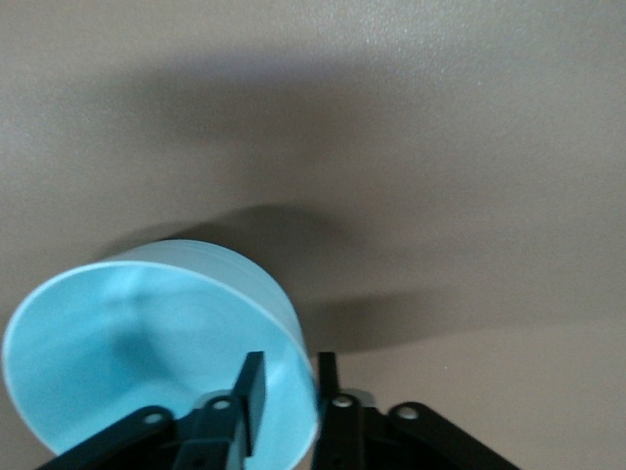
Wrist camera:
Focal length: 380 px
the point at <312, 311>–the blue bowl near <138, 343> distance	3.5 inches
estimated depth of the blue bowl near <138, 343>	7.4 inches
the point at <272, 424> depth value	6.8 inches
